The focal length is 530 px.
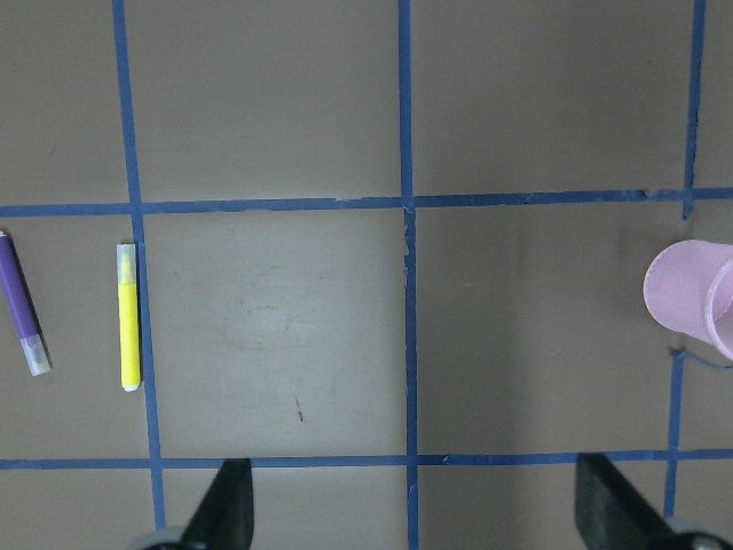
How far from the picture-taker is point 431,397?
1.598 ft

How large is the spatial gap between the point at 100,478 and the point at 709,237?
0.60 metres

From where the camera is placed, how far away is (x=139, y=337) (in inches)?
18.99

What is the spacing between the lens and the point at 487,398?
19.15 inches

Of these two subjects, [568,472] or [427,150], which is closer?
[427,150]

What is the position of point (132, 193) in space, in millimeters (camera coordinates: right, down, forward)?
(-209, -74, 468)

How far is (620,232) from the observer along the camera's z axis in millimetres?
464

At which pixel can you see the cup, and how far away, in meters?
(692,298), 0.391 meters

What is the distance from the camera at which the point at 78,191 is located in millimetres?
468

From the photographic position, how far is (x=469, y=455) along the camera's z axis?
49.4cm

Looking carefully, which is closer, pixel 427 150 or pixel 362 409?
pixel 427 150

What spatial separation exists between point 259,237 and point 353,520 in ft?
0.92

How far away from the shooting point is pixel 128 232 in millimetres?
472

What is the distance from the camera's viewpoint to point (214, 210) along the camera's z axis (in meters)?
0.47

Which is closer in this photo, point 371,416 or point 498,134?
point 498,134

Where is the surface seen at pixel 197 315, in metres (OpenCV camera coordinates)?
(-0.156, 0.035, 0.481)

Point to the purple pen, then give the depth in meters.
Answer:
(24, 305), 0.477 meters

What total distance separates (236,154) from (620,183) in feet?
1.09

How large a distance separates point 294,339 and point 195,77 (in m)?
0.24
